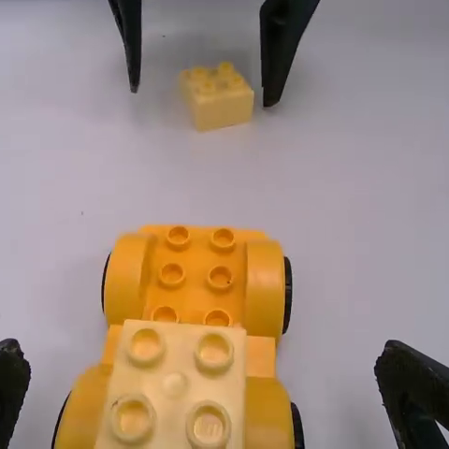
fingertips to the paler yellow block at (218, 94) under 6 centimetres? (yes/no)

no

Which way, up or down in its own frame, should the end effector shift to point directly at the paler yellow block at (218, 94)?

up

